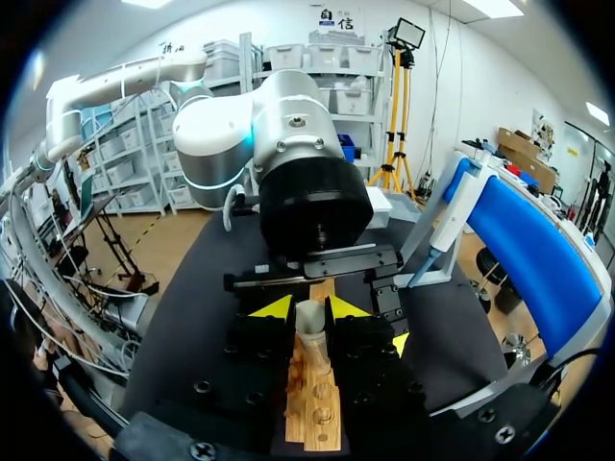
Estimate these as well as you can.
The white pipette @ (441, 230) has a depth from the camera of 20.7 cm.
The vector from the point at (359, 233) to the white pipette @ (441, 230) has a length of 14.2 cm.
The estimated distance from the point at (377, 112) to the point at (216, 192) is 205.4 cm.
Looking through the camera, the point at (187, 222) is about 194.9 cm away.
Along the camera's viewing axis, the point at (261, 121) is 19.5 cm out.
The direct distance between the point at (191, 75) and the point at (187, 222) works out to 195.0 cm.
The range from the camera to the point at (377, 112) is 179.3 cm.
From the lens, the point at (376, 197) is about 54.1 cm away.
